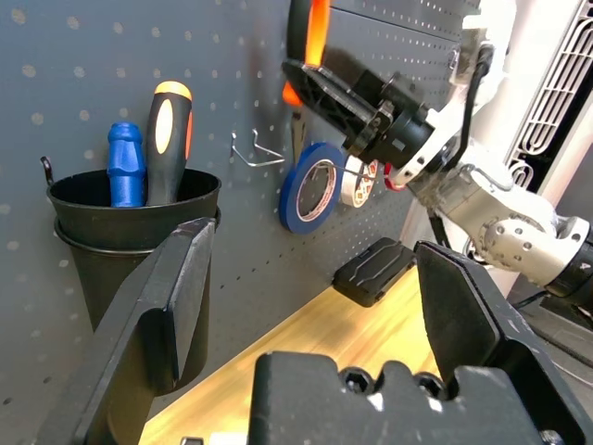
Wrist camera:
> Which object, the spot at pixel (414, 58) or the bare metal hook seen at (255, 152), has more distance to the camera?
The spot at pixel (414, 58)
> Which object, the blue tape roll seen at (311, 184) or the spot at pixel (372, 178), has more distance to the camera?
The spot at pixel (372, 178)
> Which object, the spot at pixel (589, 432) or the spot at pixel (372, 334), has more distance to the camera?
The spot at pixel (372, 334)
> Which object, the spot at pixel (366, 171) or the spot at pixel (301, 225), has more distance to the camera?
The spot at pixel (366, 171)
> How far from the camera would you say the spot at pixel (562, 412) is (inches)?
2.5 in
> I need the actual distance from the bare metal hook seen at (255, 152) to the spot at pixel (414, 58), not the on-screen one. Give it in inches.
14.1 in
